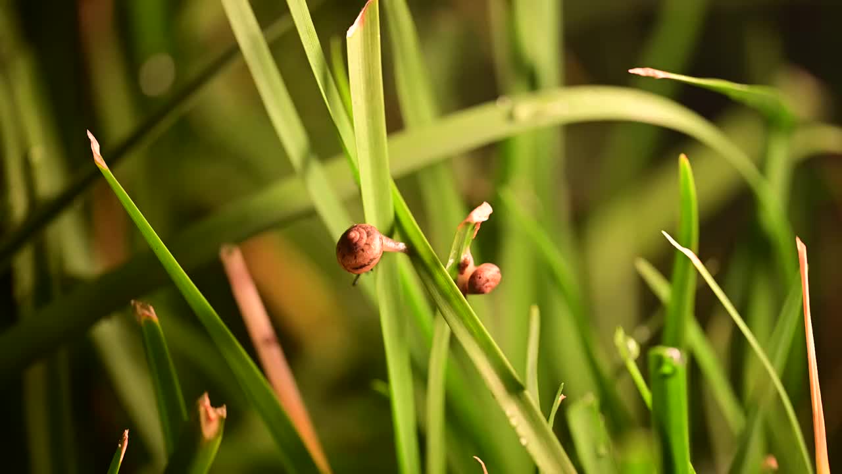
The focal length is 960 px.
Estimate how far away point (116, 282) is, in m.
0.15
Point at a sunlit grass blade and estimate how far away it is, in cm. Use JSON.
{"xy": [752, 347], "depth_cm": 13.5}
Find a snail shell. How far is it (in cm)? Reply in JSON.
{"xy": [364, 248], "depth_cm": 11.6}
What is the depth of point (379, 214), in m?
0.12
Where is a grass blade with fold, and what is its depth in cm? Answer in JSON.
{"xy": [300, 204], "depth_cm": 15.4}
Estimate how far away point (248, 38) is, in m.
0.13
